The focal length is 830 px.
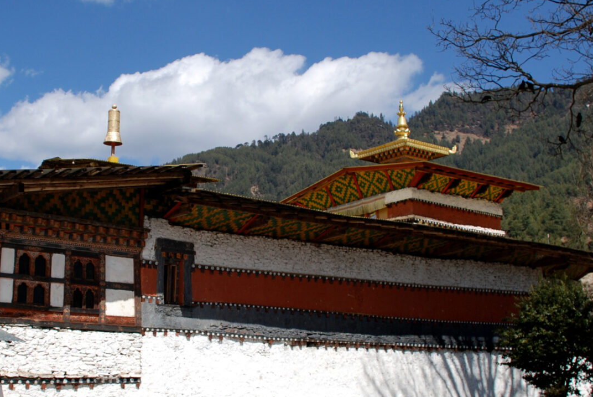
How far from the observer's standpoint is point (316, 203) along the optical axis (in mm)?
27579

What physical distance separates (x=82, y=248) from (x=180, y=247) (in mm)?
2158

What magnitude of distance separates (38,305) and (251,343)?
183 inches

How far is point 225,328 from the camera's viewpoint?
1645 centimetres

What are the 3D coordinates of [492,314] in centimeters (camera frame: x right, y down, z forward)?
(502, 302, 2226)

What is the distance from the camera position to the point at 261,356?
55.3 feet

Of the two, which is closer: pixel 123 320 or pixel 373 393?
pixel 123 320

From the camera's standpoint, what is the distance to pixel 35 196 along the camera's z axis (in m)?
14.2

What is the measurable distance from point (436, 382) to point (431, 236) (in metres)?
3.49

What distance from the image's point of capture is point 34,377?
13.5 metres

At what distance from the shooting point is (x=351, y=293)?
19043mm

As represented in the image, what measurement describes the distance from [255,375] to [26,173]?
647 cm

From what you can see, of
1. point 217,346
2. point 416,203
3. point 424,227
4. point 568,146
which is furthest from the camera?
point 416,203

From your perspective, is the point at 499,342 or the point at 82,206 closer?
the point at 82,206

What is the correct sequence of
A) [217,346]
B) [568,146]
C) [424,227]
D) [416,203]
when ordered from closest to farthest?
[568,146] < [217,346] < [424,227] < [416,203]

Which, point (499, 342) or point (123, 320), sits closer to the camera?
point (123, 320)

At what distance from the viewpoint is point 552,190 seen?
235ft

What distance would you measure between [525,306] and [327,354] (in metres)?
4.65

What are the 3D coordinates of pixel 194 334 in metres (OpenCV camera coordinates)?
(-1.96, 2.61, 15.83)

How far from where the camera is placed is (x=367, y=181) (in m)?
26.1

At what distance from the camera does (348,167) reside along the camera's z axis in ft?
82.6

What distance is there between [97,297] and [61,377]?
162cm

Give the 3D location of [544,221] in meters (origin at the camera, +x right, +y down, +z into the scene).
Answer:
(16.75, 1.65, 59.46)
